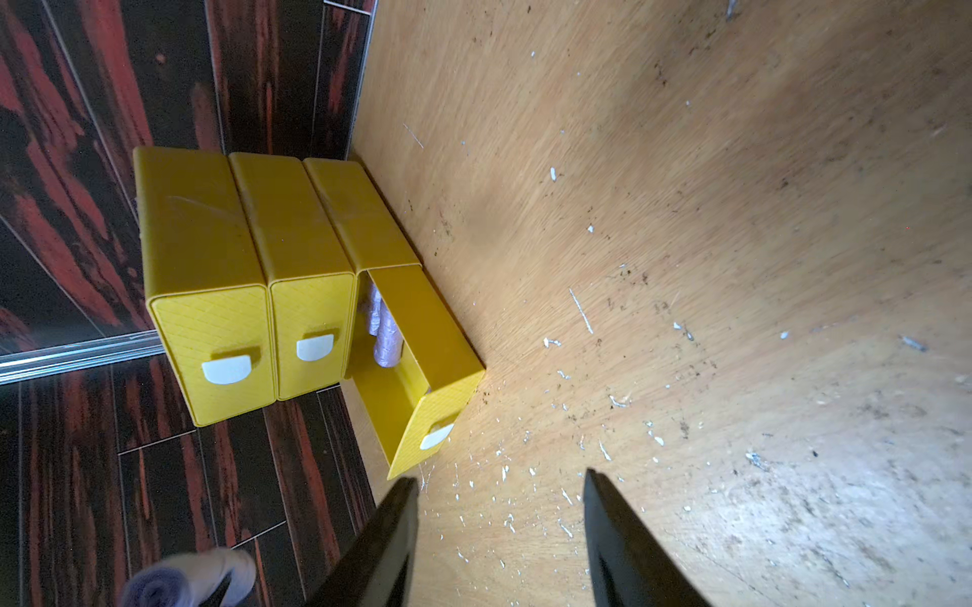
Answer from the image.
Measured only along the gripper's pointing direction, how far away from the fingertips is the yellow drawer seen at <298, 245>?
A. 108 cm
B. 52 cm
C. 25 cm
C
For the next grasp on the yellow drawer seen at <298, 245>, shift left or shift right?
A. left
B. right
A
